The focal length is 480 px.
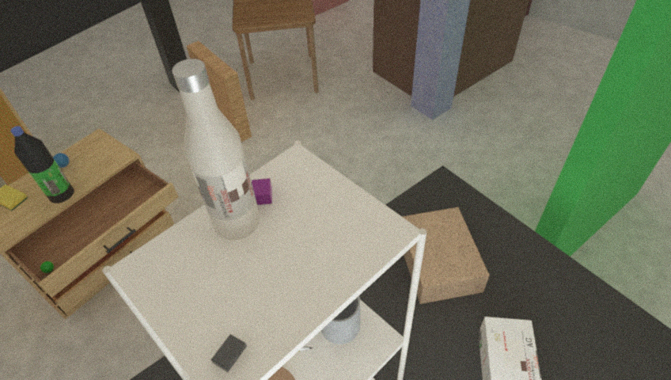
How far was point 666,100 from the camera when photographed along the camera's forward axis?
1.49 metres

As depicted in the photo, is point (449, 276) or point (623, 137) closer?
point (449, 276)

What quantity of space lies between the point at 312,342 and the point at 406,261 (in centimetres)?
53.1

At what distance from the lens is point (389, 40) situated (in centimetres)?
270.7

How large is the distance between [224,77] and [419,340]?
1622 millimetres

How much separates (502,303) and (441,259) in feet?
0.62

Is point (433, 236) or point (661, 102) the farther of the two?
point (661, 102)

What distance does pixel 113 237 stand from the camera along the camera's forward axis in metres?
1.67

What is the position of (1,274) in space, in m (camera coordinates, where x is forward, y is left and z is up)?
(2.107, 1.456, -0.367)

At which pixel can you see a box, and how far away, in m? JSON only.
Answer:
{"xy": [446, 257], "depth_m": 1.216}

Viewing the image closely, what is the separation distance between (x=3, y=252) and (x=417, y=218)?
136.4cm

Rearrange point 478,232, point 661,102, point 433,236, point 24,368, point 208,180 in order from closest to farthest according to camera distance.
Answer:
point 208,180, point 433,236, point 478,232, point 661,102, point 24,368

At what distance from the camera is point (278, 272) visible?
568 mm

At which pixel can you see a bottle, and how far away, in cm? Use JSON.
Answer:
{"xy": [215, 156], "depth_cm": 49.8}

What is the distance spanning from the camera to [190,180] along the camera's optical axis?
7.984 feet

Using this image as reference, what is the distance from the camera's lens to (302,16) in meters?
2.57

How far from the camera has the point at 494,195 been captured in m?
2.29

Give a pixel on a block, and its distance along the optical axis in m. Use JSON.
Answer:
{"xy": [263, 191], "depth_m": 0.629}

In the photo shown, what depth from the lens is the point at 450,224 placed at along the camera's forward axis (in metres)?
1.28

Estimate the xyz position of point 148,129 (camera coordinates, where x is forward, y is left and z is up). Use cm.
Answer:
(271.3, 105.0, 34.0)
